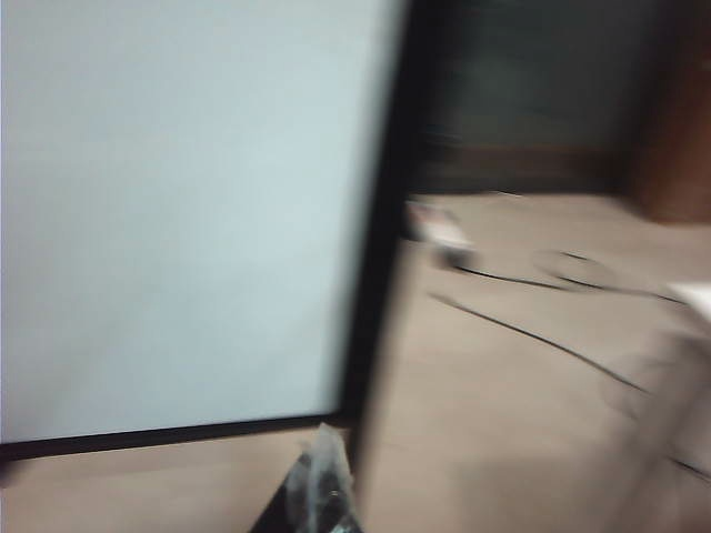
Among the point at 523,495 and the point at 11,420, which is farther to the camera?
the point at 523,495

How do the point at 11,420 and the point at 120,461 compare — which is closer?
the point at 11,420

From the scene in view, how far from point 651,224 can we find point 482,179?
86.3 cm

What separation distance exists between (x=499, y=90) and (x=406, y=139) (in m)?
2.375

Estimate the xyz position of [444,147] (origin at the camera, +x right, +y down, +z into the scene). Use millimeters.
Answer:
(418, -593, 2541)

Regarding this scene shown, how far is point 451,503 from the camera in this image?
1097 mm

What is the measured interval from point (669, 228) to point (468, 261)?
1215 millimetres

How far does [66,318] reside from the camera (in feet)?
1.016

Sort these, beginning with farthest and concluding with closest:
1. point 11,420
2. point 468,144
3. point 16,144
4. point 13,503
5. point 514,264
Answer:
point 468,144, point 514,264, point 13,503, point 11,420, point 16,144

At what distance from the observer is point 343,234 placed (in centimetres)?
31.9

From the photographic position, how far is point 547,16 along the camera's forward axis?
227.9 cm

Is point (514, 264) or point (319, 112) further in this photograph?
point (514, 264)

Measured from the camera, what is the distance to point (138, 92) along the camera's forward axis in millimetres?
256

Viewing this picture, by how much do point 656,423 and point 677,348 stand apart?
95 mm

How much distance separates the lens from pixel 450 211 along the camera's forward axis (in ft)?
8.172

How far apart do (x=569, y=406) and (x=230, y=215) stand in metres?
1.334

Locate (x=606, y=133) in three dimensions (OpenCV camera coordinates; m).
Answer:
(1.275, -0.685, 2.652)

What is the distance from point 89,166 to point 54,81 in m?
0.043

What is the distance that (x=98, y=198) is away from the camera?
279 millimetres

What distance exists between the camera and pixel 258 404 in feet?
1.235

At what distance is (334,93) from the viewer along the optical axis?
273 millimetres

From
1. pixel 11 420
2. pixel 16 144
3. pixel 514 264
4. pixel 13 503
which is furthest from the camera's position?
pixel 514 264

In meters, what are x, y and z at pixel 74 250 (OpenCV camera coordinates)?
(-0.164, -0.008, 0.290)
